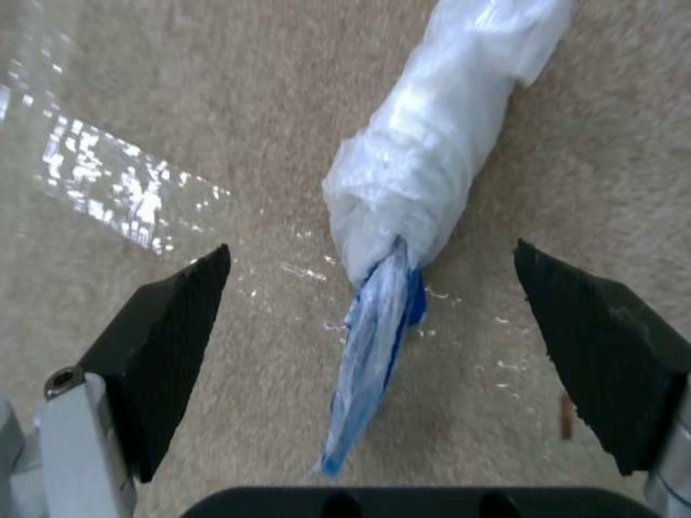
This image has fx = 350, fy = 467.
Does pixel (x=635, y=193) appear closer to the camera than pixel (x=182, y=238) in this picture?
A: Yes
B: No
A
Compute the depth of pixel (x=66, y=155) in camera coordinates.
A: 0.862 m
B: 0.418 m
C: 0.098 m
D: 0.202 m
D
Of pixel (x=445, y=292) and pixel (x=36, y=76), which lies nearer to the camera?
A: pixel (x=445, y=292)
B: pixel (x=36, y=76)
A
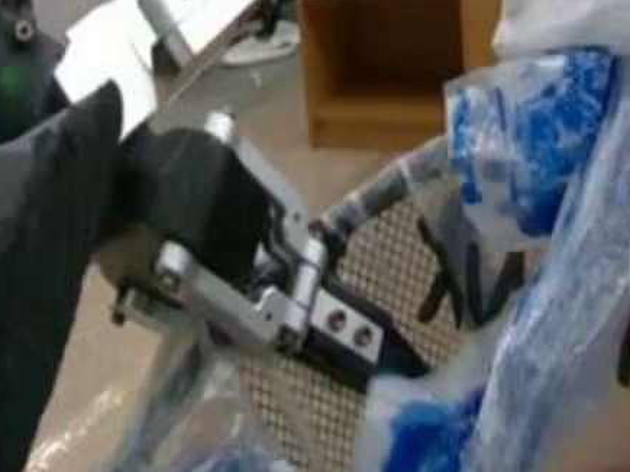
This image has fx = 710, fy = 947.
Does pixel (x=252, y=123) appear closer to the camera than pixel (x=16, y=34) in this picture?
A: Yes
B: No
B
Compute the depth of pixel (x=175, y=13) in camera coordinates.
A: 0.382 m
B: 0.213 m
B
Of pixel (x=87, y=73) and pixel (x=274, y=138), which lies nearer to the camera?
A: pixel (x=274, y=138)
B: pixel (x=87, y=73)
B
